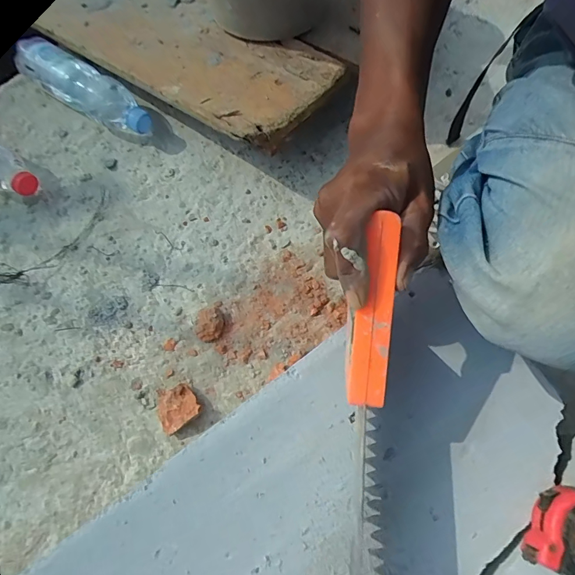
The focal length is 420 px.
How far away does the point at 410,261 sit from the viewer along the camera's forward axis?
0.246 meters

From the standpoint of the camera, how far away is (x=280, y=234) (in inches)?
22.22

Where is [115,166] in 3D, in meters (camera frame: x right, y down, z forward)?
(-0.253, -0.179, 0.613)

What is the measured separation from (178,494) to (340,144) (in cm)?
49.4

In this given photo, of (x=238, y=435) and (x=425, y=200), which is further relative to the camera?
(x=238, y=435)

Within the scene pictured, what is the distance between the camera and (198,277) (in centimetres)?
54.5

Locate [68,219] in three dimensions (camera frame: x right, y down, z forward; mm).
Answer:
(-301, -94, 574)

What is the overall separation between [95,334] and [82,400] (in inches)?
3.21

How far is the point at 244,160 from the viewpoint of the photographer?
2.010 feet

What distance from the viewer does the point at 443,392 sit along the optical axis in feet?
1.129

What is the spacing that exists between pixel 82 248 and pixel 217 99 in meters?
0.268

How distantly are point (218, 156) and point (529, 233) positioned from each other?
48.7 centimetres

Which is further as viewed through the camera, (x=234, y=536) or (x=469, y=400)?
(x=469, y=400)

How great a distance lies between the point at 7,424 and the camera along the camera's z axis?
47.7cm

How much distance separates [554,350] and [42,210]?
616mm

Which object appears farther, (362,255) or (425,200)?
(425,200)

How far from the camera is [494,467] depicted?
1.045 ft

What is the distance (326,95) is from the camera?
1.747ft

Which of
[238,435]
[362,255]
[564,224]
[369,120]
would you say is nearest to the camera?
[564,224]

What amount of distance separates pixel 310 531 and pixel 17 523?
341 mm

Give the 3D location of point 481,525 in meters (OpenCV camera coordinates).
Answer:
(0.142, 0.174, 0.304)

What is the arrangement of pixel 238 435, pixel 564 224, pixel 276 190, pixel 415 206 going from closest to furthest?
1. pixel 564 224
2. pixel 415 206
3. pixel 238 435
4. pixel 276 190

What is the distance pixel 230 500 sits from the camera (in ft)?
1.041
